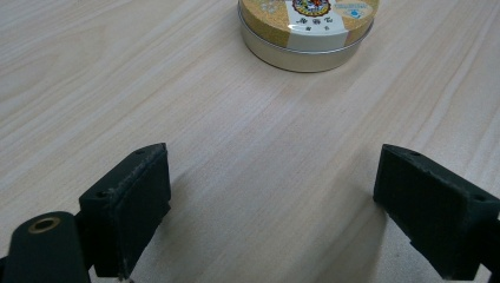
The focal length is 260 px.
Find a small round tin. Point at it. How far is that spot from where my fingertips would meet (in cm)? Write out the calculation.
Where the fingertips would meet: at (271, 158), depth ~ 11.4 cm
Small round tin: at (304, 34), depth ~ 11.2 cm
Forward = object depth - fingertip depth = 11.2 - 11.4 = -0.2 cm
Right of the fingertips ~ 1.4 cm
Down from the fingertips ~ -5.4 cm
Total distance = sqrt(forward**2 + right**2 + down**2) = sqrt((-0.2)**2 + 1.4**2 + (-5.4)**2) = 5.6 cm
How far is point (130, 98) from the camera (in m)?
0.126
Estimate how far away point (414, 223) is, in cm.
7.4
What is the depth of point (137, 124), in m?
0.119
